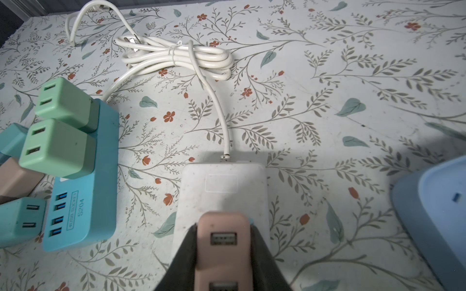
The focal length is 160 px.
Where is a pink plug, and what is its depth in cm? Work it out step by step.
Pixel: (223, 234)
Edge pixels: (196, 251), (250, 251)
Span in pixels = 250 − 196 = 54 px
Actual span ≈ 2.5 cm
Distance = focal length × actual span / span in pixels = 160 × 2.5 / 54 = 7.4 cm
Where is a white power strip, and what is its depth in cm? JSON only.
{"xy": [221, 183], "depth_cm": 14.3}
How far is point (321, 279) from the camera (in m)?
0.13
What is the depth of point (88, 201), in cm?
15.8
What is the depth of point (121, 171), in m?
0.20
